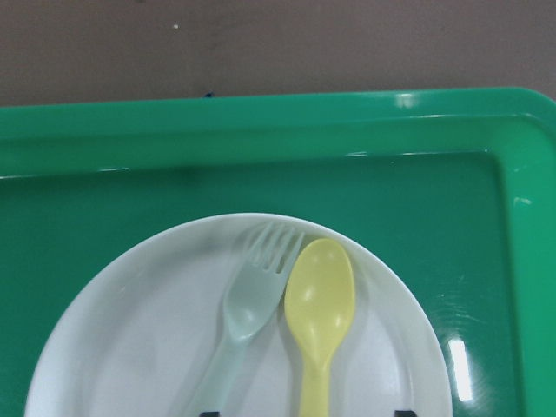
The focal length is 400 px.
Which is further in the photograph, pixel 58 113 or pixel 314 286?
pixel 314 286

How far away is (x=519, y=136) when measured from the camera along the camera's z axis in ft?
0.66

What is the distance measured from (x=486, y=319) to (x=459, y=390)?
4.0cm

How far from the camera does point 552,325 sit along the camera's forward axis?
0.661ft

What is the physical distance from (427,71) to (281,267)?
132mm

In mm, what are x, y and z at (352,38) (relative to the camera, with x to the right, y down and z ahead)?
(39, -91, 214)

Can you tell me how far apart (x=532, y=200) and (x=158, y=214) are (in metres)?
0.19

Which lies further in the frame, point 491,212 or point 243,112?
point 491,212

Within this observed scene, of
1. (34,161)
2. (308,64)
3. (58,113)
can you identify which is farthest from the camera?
(308,64)

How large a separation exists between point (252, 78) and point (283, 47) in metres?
0.02

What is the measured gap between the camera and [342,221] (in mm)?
208

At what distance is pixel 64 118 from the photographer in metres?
0.16

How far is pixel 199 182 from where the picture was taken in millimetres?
201

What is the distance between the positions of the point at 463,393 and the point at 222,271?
140 millimetres

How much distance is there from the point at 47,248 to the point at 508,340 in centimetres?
23.8

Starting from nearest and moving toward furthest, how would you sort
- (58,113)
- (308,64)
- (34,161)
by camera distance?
(58,113)
(34,161)
(308,64)

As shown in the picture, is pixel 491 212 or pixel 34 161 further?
pixel 491 212

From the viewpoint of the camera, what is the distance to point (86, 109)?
16.4 cm

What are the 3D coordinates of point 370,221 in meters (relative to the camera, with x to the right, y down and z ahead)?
(0.048, 0.006, 0.209)

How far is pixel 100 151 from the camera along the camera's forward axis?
0.592 ft

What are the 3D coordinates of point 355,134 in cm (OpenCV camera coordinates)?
(3.7, -3.6, 19.2)

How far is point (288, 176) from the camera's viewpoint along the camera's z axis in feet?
0.67

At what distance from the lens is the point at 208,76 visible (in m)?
0.20
